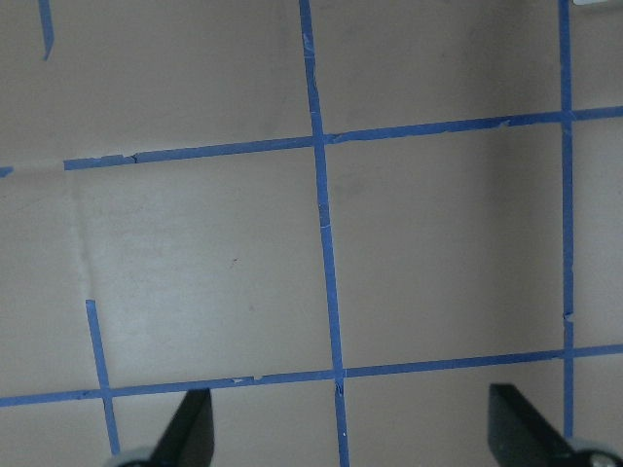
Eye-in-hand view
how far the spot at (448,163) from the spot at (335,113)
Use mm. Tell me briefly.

Close to 121 mm.

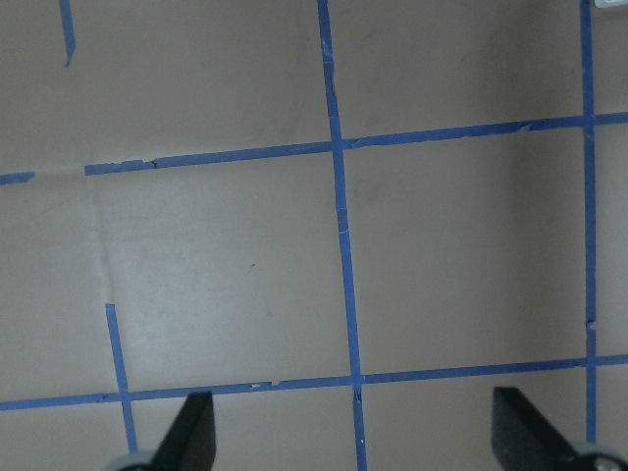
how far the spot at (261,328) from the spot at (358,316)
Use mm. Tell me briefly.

Close to 101 mm.

